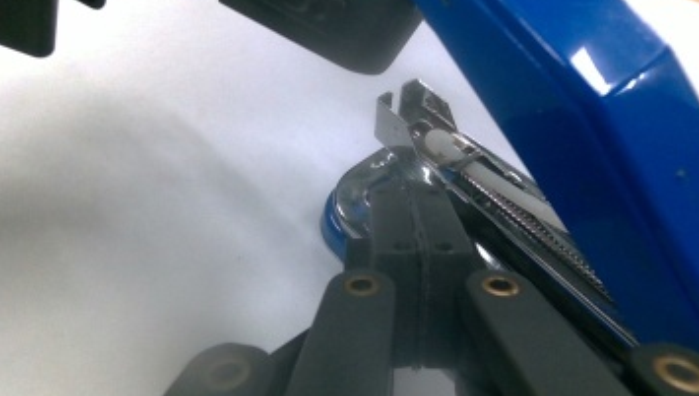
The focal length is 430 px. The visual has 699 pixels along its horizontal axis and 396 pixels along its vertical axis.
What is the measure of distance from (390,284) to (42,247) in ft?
0.413

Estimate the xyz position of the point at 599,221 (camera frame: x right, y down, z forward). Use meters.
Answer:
(0.041, 0.004, 0.069)

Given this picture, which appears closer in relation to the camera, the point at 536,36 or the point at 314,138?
the point at 536,36

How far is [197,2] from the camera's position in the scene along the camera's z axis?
22.8 cm

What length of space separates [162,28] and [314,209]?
13.9 centimetres

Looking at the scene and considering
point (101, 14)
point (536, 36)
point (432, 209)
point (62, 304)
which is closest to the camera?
point (536, 36)

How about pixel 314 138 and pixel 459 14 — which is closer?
pixel 459 14

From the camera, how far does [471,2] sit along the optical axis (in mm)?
67

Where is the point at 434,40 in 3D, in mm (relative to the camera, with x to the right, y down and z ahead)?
(40, -75, 200)

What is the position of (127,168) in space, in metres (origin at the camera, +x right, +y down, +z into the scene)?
(-0.080, -0.011, 0.157)

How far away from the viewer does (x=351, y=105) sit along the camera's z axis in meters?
0.172

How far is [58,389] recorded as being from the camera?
0.364ft

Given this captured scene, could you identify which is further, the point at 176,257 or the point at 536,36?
the point at 176,257

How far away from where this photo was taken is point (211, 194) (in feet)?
0.484

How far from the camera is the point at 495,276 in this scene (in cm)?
6.4

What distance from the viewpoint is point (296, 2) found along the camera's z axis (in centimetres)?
8.3

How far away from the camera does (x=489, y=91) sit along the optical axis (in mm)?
74

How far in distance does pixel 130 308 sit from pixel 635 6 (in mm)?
261

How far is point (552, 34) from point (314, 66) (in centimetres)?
14.1

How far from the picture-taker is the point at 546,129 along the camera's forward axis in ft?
0.221

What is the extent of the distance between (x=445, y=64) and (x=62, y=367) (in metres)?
0.173

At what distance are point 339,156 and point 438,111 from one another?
0.192 feet

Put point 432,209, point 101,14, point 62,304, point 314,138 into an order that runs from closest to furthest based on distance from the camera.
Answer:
point 432,209, point 62,304, point 314,138, point 101,14
